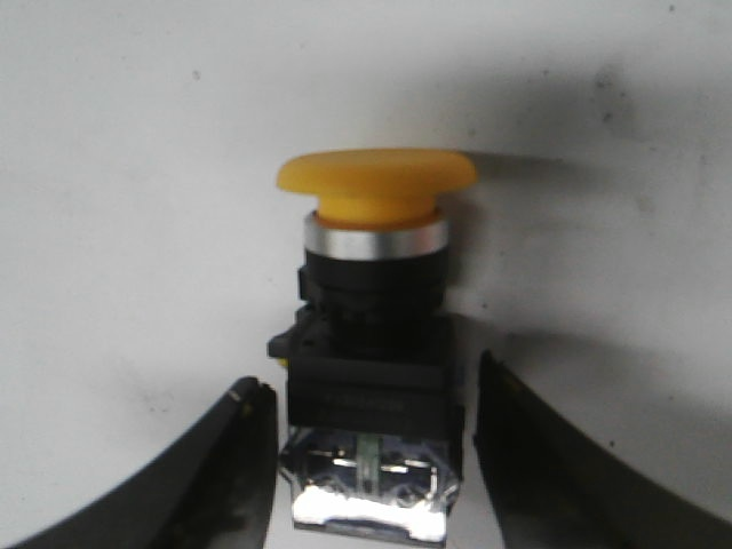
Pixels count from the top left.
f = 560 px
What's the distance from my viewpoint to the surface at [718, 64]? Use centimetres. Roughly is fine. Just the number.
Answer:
11
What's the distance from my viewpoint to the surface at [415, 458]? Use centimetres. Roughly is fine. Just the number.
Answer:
11
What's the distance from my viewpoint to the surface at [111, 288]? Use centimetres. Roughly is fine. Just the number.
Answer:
15
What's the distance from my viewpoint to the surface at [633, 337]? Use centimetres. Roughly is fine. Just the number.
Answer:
12
